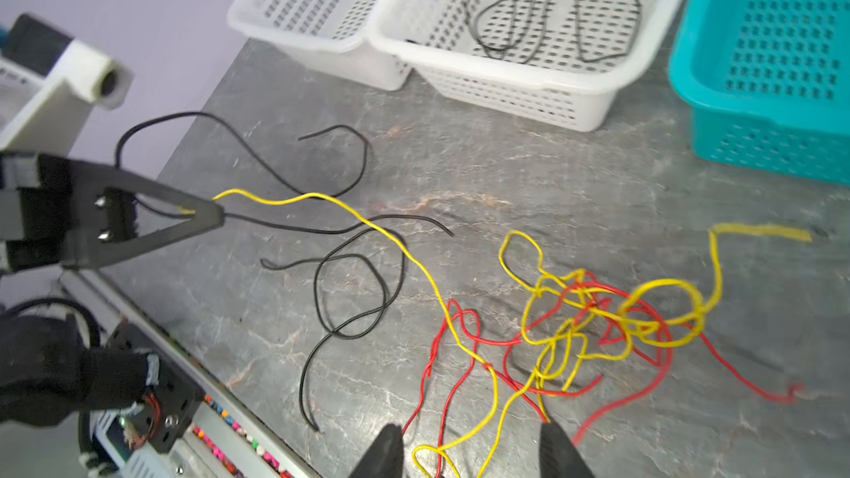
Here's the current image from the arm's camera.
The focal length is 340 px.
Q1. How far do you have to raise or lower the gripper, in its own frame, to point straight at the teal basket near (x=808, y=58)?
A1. It's 0.10 meters up.

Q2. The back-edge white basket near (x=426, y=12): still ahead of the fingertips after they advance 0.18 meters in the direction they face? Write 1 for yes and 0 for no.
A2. 1

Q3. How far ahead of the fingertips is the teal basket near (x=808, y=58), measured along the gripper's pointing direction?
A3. I'd say 0.27 meters.

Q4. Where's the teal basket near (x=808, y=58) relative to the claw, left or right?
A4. Going by the photo, right.

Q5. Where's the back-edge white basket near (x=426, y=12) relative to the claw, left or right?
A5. Left, I think.

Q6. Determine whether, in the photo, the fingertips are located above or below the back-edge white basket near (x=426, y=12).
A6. In the photo, the fingertips are below the back-edge white basket near (x=426, y=12).

